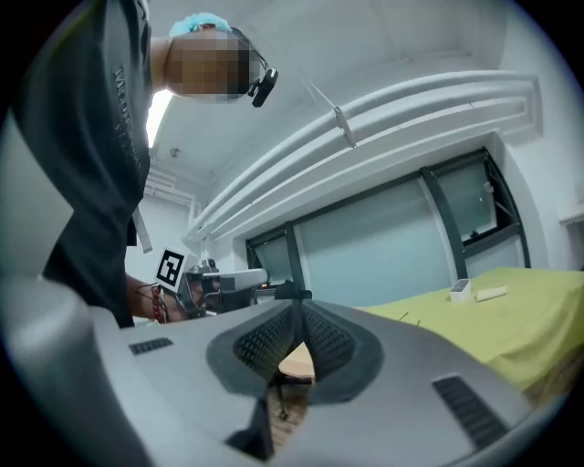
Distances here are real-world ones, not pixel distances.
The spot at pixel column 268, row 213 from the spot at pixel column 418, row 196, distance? around 166.3 centimeters
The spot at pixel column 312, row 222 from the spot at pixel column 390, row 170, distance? around 101.7 centimeters
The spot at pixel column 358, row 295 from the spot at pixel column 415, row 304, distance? around 67.9 centimeters
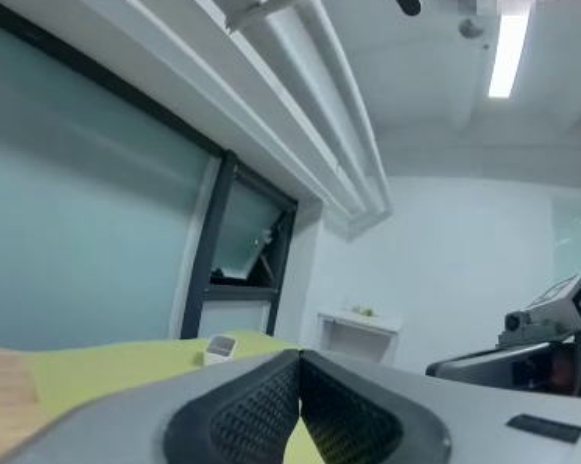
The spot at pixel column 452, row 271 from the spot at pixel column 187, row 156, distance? around 269.5 centimeters
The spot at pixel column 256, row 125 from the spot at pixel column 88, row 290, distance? around 117.7 centimeters
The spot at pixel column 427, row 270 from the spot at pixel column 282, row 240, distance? around 164.5 centimeters
